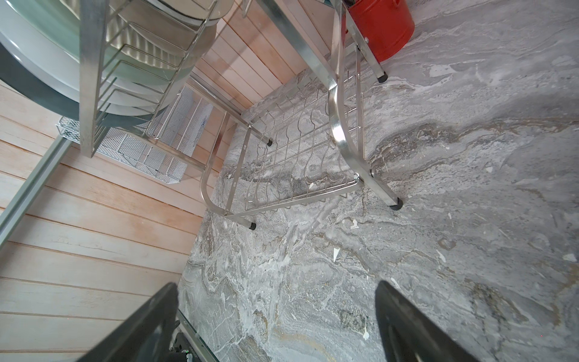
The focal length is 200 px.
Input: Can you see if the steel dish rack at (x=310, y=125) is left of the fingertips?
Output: no
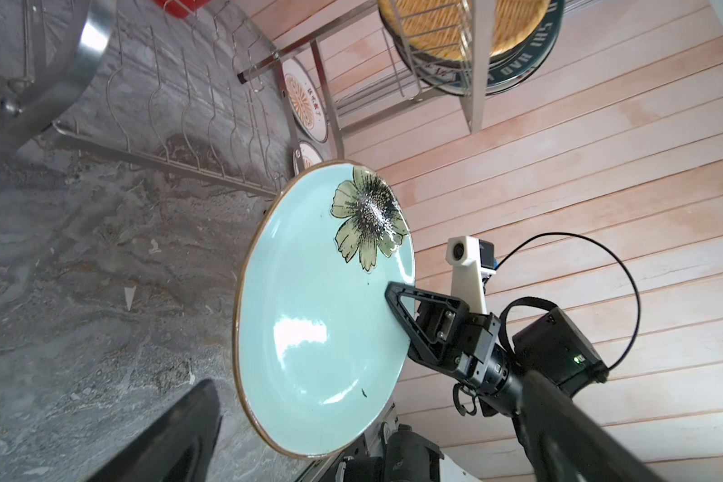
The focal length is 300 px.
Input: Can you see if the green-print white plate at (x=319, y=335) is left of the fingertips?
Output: yes
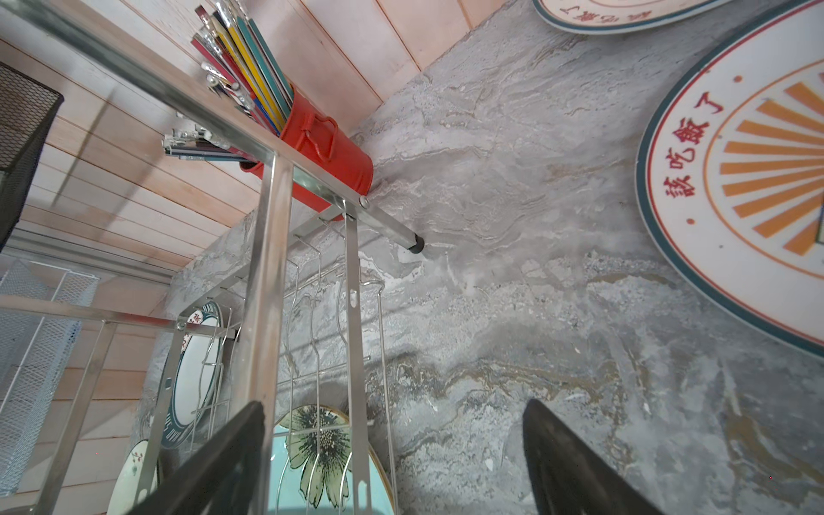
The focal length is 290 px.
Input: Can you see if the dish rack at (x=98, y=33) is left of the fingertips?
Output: yes
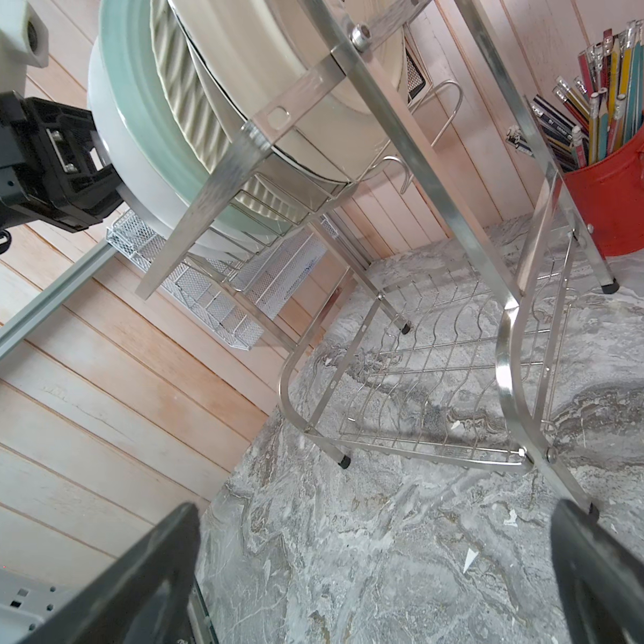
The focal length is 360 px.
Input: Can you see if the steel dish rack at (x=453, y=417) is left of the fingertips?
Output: no
